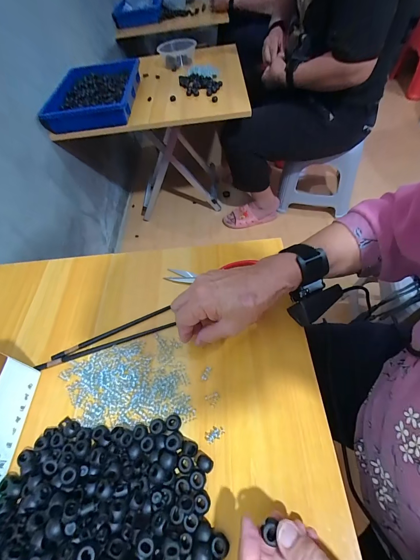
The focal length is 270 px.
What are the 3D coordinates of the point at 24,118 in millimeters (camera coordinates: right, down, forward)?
(-502, -438, 721)

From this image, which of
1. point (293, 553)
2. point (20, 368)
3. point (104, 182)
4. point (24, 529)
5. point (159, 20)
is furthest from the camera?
point (159, 20)

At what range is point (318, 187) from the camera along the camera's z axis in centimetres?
130.4

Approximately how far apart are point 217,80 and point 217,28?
91.9 centimetres

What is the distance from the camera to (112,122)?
0.76 metres

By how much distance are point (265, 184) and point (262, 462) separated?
0.97 meters

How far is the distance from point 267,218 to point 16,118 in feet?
3.02

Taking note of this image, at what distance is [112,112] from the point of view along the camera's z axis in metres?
0.72

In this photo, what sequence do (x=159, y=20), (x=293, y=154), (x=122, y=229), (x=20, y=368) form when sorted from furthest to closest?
1. (x=159, y=20)
2. (x=122, y=229)
3. (x=293, y=154)
4. (x=20, y=368)

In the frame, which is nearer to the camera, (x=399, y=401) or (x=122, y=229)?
(x=399, y=401)

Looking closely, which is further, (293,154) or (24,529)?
(293,154)

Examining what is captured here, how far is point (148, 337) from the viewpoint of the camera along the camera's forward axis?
375 millimetres

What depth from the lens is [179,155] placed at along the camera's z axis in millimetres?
1207

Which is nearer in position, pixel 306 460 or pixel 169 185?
pixel 306 460

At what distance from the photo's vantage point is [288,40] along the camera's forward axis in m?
0.78

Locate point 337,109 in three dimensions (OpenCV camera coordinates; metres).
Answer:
(0.394, -0.529, 0.823)

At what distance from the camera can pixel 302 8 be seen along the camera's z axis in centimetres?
77.3

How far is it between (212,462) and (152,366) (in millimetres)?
131

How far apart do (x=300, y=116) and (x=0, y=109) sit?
0.82m

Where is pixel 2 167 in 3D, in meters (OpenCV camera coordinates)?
(-0.500, -0.270, 0.643)

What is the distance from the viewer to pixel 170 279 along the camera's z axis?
435mm

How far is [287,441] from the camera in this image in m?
0.29

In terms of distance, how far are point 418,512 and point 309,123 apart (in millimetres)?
927
